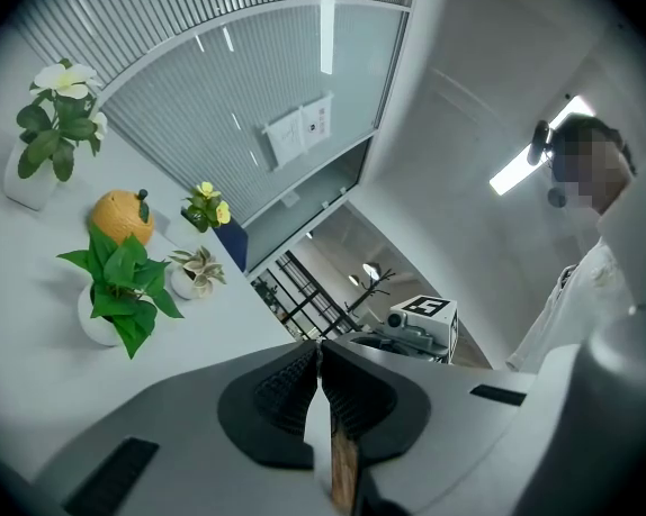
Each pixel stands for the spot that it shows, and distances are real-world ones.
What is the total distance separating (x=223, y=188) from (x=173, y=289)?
84.6 centimetres

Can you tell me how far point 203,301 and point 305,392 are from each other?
0.969 feet

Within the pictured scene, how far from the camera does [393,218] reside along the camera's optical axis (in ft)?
7.78

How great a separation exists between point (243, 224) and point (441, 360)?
1378 mm

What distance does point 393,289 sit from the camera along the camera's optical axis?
3.79 m

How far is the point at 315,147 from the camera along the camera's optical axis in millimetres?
1129

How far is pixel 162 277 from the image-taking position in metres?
0.13

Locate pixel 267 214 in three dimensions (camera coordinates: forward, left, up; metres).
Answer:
(2.121, 0.728, 0.578)

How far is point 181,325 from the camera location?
0.19m

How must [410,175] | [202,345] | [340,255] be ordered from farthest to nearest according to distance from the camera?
[340,255] > [410,175] > [202,345]

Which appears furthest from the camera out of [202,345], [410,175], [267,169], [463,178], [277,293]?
[277,293]

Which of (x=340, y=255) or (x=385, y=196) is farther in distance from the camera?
(x=340, y=255)

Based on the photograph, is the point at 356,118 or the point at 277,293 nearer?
the point at 356,118

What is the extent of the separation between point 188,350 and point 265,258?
2055 millimetres

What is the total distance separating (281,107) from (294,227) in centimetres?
156.1

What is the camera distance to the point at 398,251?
2.30 m

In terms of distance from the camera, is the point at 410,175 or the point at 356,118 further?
the point at 410,175

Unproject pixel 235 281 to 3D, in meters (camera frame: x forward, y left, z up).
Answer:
(0.504, 0.279, -0.076)

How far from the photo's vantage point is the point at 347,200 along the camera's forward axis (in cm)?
244.0

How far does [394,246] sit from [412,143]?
56.94 inches

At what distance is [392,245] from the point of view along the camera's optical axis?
2342 mm

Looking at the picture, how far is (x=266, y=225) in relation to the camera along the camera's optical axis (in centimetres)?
212.2

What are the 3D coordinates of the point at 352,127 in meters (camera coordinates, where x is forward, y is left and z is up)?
(1.203, -0.256, 1.087)
